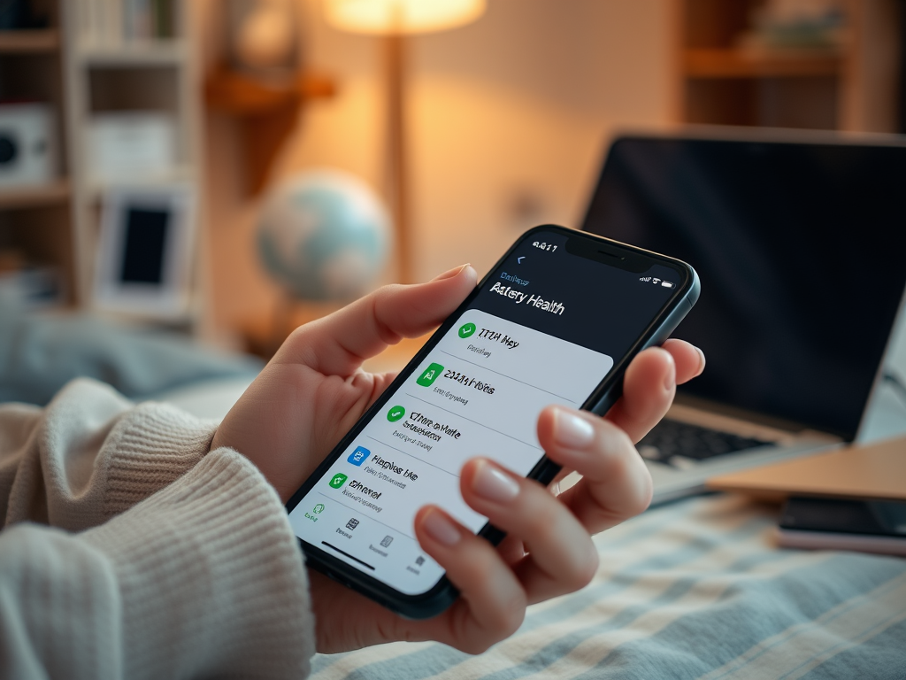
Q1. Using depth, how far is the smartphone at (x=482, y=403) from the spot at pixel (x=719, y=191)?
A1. 24.0 cm

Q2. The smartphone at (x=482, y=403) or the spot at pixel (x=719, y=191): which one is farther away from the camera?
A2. the spot at pixel (x=719, y=191)

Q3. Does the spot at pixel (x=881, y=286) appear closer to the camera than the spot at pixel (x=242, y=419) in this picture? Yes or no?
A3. no

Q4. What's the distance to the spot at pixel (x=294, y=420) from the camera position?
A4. 44.5 cm

